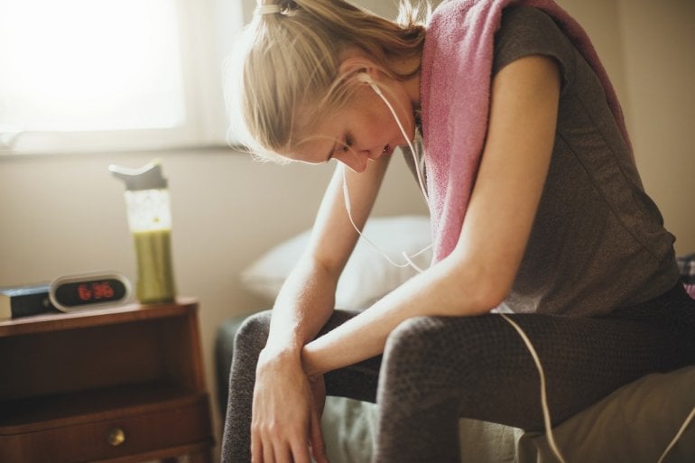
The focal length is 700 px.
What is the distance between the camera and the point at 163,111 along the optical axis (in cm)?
178

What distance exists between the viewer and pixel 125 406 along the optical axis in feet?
3.97

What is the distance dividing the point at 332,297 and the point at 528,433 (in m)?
0.36

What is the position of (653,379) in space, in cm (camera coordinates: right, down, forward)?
(34, 16, 78)

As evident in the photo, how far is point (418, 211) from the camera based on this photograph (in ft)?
6.61

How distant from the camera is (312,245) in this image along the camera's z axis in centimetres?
110

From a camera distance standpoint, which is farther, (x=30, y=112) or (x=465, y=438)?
(x=30, y=112)

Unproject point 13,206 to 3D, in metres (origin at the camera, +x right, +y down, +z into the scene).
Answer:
(-0.74, -0.06, 1.56)

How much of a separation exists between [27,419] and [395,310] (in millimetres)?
775

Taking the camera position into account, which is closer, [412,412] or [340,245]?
[412,412]

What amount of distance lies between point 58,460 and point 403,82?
32.0 inches

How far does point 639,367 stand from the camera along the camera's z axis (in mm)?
793

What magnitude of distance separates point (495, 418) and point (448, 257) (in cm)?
17

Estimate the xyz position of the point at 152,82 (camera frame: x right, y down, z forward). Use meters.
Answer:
(-0.49, -0.37, 1.77)

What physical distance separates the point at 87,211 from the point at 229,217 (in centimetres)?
34

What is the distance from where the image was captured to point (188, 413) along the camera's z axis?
1232 millimetres

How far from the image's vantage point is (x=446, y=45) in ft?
2.78

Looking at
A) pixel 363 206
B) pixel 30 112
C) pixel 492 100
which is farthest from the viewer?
pixel 30 112

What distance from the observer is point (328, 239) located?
1.09 m

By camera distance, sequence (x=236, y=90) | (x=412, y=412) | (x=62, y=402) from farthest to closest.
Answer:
(x=62, y=402)
(x=236, y=90)
(x=412, y=412)

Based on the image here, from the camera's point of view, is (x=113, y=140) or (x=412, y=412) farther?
(x=113, y=140)

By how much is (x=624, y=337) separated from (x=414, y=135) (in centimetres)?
38

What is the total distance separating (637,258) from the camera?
2.70 feet
